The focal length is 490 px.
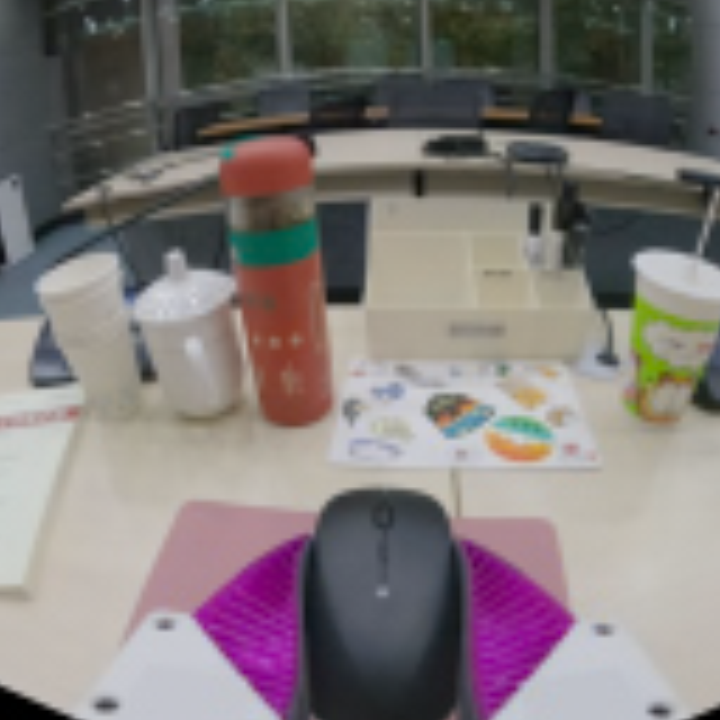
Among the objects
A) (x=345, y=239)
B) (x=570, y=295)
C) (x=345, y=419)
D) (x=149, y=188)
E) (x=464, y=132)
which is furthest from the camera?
(x=464, y=132)

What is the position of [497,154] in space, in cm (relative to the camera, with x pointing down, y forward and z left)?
(-64.7, 141.2, -42.7)

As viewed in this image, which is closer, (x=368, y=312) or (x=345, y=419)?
(x=345, y=419)

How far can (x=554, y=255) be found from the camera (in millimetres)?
467

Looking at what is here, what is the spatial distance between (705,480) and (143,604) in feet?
1.361

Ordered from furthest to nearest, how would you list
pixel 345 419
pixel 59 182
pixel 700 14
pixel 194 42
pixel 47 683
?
pixel 59 182
pixel 194 42
pixel 700 14
pixel 345 419
pixel 47 683

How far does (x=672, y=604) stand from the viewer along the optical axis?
22.9 centimetres

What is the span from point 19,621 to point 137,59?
5255 mm

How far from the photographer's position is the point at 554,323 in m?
0.441

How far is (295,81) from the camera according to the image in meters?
4.273

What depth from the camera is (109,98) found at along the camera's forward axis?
406.1 cm

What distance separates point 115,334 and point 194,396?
0.296 ft

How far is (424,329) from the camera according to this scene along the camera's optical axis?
45.8cm

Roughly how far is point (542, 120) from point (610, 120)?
55.4 centimetres

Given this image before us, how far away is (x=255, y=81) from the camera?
166.64 inches

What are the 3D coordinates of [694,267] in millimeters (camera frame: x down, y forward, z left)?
(-72, 311, -257)

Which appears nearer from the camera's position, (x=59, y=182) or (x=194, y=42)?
(x=194, y=42)

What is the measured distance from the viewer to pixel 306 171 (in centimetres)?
31.8

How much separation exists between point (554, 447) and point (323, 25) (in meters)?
4.960

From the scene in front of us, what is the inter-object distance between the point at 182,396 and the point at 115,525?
126 millimetres

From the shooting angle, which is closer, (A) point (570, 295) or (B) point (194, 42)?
(A) point (570, 295)

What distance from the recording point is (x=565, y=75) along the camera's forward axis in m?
4.270

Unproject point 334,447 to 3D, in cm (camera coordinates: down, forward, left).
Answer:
(6.8, 38.3, 2.0)
